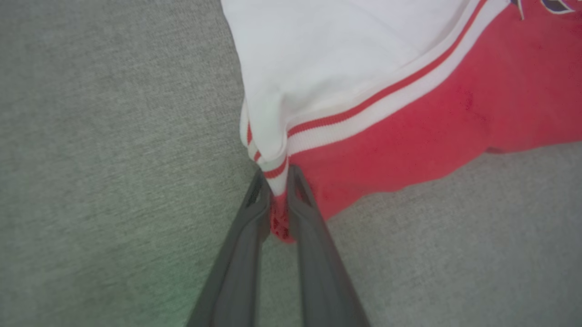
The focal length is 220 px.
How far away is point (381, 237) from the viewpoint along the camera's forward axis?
0.351 feet

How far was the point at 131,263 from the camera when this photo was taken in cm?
9.3

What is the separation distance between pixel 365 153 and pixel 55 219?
14.3 centimetres

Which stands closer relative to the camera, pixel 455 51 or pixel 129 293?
pixel 129 293

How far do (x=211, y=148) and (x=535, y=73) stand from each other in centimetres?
19.1

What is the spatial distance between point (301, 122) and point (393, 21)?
77 millimetres

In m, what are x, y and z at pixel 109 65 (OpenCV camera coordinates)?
(-0.088, -0.044, 0.105)

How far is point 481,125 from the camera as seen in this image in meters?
0.11

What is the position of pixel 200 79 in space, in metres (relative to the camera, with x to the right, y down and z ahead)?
(-0.043, -0.037, 0.107)

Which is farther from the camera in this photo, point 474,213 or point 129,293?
point 474,213

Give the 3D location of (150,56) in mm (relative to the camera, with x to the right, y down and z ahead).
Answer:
(-69, -49, 107)

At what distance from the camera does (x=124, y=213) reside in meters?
0.10

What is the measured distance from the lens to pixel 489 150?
4.64 inches

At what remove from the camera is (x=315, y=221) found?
70 millimetres

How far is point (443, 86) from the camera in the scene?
4.53 inches

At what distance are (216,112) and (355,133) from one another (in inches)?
2.66

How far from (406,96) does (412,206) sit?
5.6cm

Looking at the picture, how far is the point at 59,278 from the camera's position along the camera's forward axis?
0.09 m

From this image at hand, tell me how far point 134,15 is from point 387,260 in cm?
17.8

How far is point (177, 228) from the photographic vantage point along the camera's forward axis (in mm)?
97
